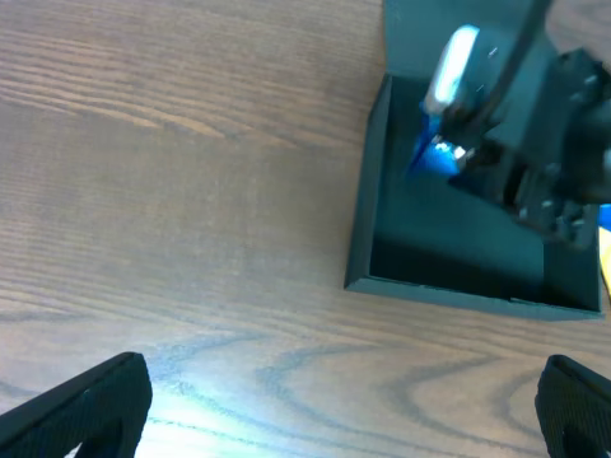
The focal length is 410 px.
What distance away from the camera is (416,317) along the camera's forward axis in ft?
1.23

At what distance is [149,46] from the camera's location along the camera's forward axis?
43.0 centimetres

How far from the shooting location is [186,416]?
1.130 ft

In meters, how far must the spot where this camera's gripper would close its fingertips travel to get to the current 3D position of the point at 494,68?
0.17

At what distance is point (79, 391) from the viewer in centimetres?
7.7

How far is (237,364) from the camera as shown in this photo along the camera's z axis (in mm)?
357

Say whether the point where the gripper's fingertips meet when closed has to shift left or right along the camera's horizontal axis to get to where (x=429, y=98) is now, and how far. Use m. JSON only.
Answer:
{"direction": "right", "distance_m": 0.053}

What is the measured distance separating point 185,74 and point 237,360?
28.3 cm

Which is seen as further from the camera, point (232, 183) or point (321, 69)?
point (321, 69)

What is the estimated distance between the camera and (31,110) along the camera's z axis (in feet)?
1.33

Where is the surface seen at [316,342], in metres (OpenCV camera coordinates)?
(0.010, 0.100, 0.364)

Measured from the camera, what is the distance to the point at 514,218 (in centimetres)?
22.0

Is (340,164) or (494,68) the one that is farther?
(340,164)

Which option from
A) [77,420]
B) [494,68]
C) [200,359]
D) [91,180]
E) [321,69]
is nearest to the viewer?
[77,420]

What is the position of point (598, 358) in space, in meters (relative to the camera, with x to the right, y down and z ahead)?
(0.283, 0.125, 0.373)

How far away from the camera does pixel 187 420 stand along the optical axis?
1.128 ft

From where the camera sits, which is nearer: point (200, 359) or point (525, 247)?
point (200, 359)

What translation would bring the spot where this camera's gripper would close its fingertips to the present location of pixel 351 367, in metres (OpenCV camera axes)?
(0.034, 0.088, 0.266)

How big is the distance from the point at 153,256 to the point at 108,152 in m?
0.11

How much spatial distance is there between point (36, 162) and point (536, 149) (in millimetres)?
409

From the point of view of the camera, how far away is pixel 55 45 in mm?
424

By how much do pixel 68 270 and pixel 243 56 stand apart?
0.26 m

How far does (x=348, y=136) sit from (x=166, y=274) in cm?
21.7

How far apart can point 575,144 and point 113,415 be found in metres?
0.23

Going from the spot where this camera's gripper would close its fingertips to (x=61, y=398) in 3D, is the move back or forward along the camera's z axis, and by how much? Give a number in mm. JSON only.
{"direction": "back", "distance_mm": 21}

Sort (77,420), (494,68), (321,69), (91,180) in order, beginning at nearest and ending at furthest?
(77,420)
(494,68)
(91,180)
(321,69)

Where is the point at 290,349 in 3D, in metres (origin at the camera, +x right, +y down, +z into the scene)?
(-0.012, 0.105, 0.362)
